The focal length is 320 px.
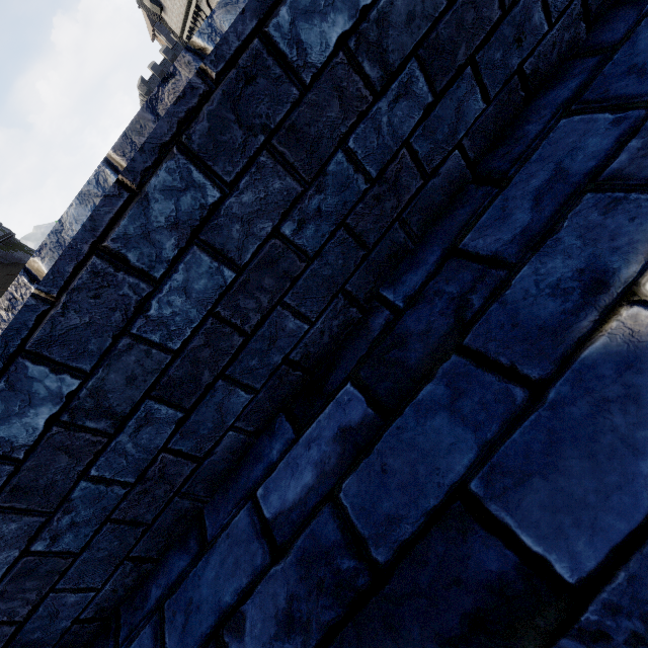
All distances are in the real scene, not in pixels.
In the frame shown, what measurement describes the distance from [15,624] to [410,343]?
6.37 ft

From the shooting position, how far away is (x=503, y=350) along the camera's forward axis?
3.10ft

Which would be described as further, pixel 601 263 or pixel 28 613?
pixel 28 613

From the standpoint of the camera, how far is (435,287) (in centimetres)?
125

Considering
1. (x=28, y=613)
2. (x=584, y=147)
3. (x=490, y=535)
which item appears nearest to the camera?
(x=490, y=535)

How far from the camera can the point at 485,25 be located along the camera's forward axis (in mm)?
1154

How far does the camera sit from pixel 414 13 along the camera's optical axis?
1.04 m

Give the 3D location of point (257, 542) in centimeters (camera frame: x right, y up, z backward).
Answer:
(-24, -80, -118)

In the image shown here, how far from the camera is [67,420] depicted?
1.08 m

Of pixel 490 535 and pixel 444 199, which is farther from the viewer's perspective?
pixel 444 199

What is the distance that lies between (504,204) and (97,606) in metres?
2.42

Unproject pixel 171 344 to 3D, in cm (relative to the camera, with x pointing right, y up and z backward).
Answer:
(-53, -7, -113)

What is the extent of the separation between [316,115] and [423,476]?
3.74 ft

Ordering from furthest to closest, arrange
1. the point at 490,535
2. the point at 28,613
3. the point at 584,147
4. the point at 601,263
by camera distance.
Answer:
the point at 28,613 → the point at 584,147 → the point at 601,263 → the point at 490,535

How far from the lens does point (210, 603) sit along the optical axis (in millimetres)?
1191

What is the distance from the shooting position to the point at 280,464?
1316 millimetres

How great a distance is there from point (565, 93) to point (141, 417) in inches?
80.3

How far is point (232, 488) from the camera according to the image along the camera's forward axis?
1.43 meters

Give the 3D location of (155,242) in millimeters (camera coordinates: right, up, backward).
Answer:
(-509, 246, -979)

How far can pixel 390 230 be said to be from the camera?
1329mm

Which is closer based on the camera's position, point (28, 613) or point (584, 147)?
point (584, 147)

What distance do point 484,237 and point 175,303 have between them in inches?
43.7

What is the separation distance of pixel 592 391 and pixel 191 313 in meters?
1.16
